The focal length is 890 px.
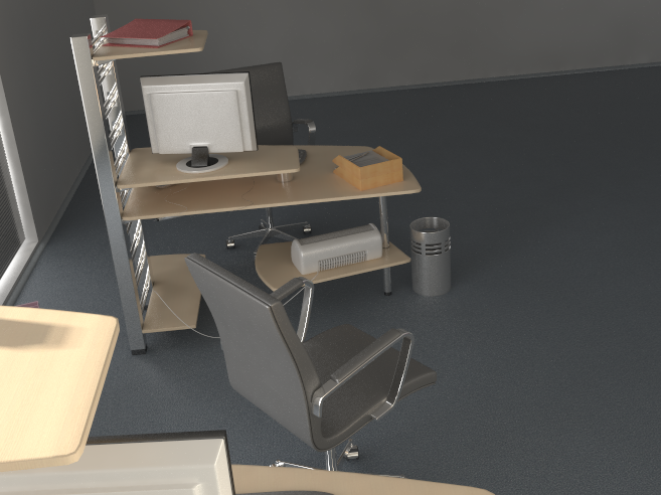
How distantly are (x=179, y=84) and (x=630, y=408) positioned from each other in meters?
2.43

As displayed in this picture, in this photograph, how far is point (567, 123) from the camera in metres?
7.25

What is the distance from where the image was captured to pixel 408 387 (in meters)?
3.03

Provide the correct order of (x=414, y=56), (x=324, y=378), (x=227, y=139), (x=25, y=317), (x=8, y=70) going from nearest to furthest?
(x=25, y=317), (x=324, y=378), (x=227, y=139), (x=8, y=70), (x=414, y=56)

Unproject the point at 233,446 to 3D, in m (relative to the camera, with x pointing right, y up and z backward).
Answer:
(-0.40, -0.82, -3.68)

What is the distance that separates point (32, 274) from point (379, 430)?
267 centimetres

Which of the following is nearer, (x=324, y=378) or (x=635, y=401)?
(x=324, y=378)

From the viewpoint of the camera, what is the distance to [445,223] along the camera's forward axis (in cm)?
472

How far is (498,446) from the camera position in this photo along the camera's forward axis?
3.55 metres

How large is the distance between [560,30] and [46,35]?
4765 mm

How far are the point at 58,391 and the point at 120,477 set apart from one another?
0.23 meters

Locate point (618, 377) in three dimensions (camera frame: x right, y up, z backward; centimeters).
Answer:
(126, -57, -392)

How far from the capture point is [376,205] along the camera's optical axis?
5.94m

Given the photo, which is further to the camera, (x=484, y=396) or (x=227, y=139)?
(x=227, y=139)

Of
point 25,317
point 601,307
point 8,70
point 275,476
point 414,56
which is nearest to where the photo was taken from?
point 25,317

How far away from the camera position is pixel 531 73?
28.3 ft

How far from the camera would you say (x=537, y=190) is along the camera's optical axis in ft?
19.6

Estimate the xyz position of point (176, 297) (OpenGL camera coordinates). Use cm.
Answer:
(-80, -26, -464)

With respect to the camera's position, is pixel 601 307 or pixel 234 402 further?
pixel 601 307

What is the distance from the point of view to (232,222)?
5861 millimetres

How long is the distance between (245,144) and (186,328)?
0.95 meters

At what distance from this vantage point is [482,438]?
3.60 meters

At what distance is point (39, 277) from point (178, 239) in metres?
0.88
